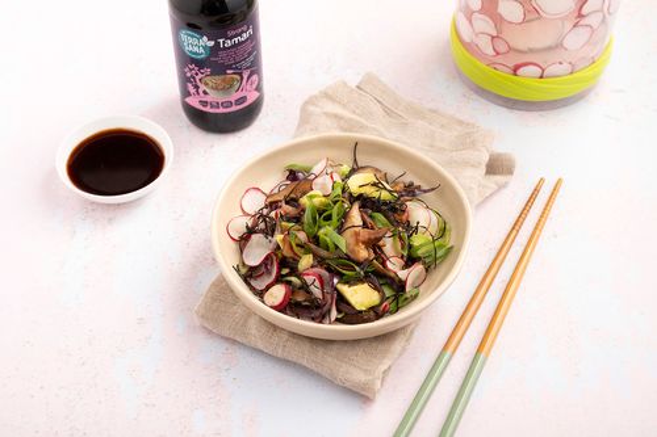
How long is the soy sauce in dish, as best you can tell?

3.2 inches.

For my lab report, what is the width of the folded cloth napkin near 393,126?

7.3 inches.

Measure the width of the white ceramic bowl near 343,152 from the image.

7.8 inches.

